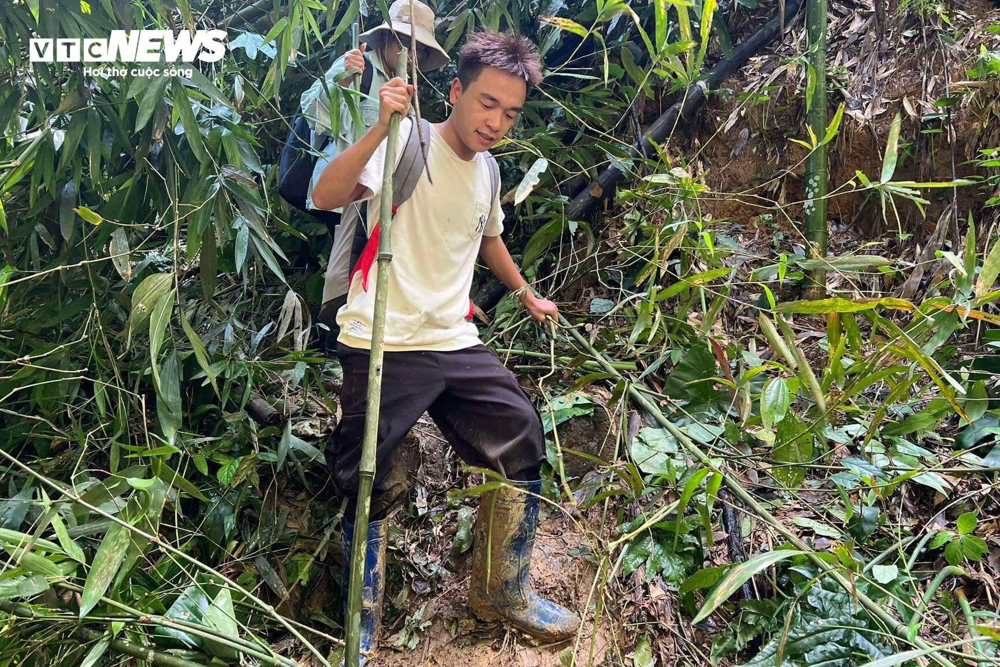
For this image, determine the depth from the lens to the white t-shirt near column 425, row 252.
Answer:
216.7 cm
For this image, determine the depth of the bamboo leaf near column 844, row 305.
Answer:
176.5 cm
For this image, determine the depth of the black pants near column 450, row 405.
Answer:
223.8 cm
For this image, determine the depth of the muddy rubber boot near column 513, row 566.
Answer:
221.3 cm
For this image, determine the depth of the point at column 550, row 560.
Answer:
244.1 cm
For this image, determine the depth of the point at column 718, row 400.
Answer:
230.6 cm
